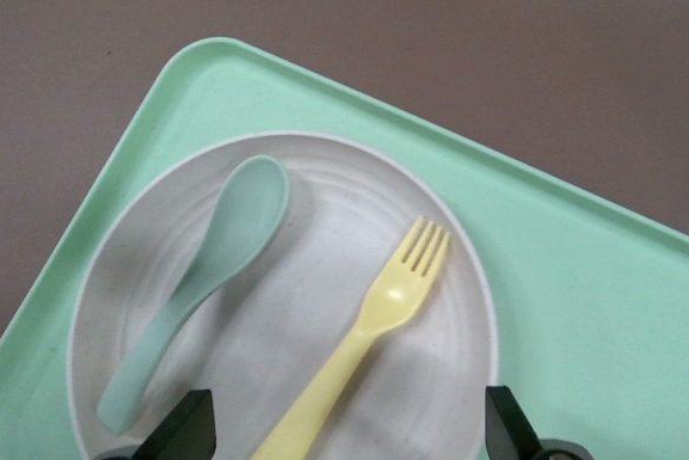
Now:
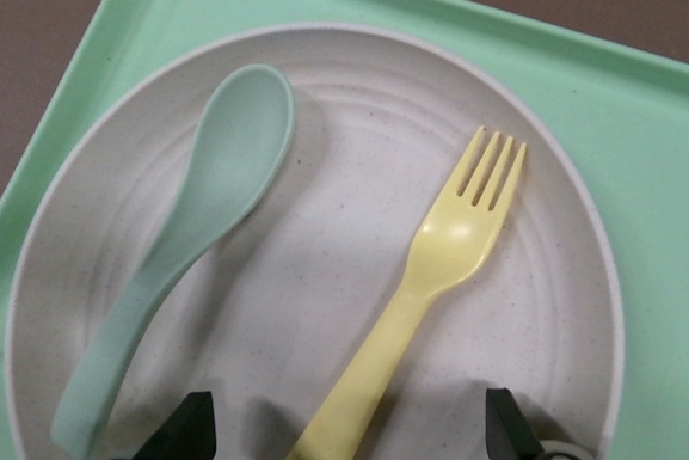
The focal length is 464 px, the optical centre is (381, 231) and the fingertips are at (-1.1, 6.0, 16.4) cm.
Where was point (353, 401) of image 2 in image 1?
[314, 405]
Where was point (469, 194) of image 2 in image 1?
[410, 262]
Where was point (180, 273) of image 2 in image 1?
[199, 303]
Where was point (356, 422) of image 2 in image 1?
[315, 420]
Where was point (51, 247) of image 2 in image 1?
[104, 276]
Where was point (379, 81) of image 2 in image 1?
[352, 173]
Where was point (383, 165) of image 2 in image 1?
[352, 233]
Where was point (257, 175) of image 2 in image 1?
[259, 233]
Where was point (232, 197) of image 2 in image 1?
[240, 248]
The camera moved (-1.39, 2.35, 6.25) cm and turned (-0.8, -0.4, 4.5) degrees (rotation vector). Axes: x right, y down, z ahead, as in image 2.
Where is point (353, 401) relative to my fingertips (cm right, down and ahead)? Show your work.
Match in image 1: (314, 405)
Lens distortion: small
Without the rotation = (314, 405) rotated by (0.8, 0.4, -4.5) degrees = (331, 402)
Parallax in x = 331 - 353 = -22 px
Pixels from centre = 331 - 381 = -50 px
Depth = (focal length * move right - pixels from centre * move ahead) / parallax = (464 * (-1.39) - (-50) * 6.25) / (-22) = (-644.96 - (-312.5)) / (-22) = -332.46 / (-22) = 15.1 cm
Right of the camera = (x - centre x) * depth / focal length = (353 - 381) * 15.1 / 464 = -0.9 cm
Down from the camera = (y - centre y) * depth / focal length = (401 - 231) * 15.1 / 464 = 5.5 cm
From the fingertips = (right, down, depth) - fingertips = (-0.9, 5.5, 15.1) - (-1.1, 6.0, 16.4) = (0.2, -0.5, -1.3) cm
Is that point where the fingertips would close? yes
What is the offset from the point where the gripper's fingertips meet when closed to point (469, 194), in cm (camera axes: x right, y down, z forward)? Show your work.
Match in image 1: (410, 262)
Lens distortion: small
Without the rotation = (410, 262) rotated by (0.8, 0.4, -4.5) degrees = (415, 253)
Parallax in y = 253 - 194 = 59 px
Pixels from centre = 253 - 231 = 22 px
Depth = (focal length * move down - pixels from centre * move ahead) / parallax = (464 * 2.35 - 22 * 6.25) / 59 = (1090.4 - 137.5) / 59 = 952.9 / 59 = 16.2 cm
Right of the camera = (x - centre x) * depth / focal length = (469 - 381) * 16.2 / 464 = 3.1 cm
Down from the camera = (y - centre y) * depth / focal length = (194 - 231) * 16.2 / 464 = -1.3 cm
From the fingertips = (right, down, depth) - fingertips = (3.1, -1.3, 16.2) - (-1.1, 6.0, 16.4) = (4.2, -7.3, -0.2) cm
Is that point where the fingertips would close? no
